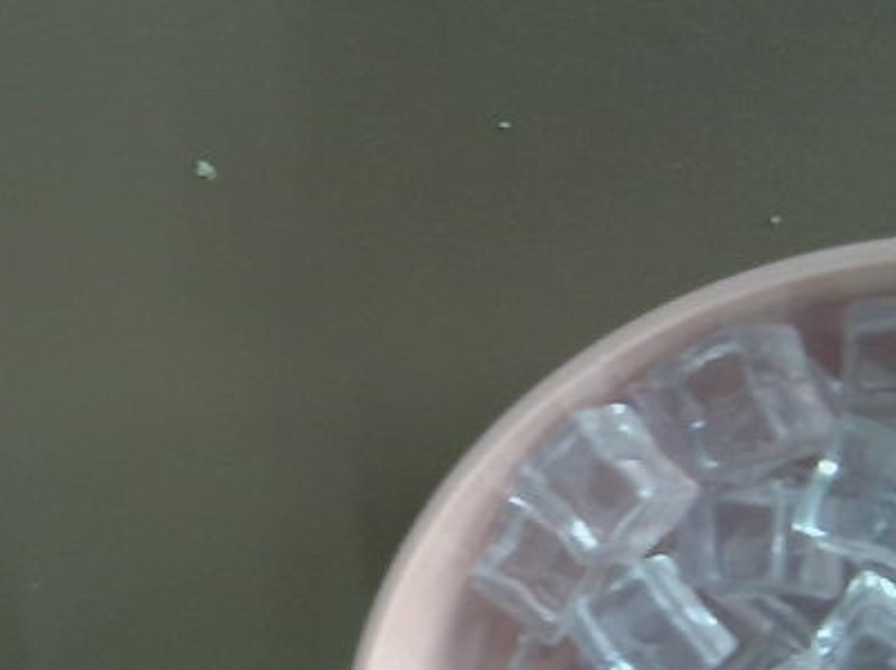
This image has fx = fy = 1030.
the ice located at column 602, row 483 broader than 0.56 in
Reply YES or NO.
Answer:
YES
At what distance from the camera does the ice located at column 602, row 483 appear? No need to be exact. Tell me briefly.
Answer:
Looking through the camera, the ice located at column 602, row 483 is about 7 in away.
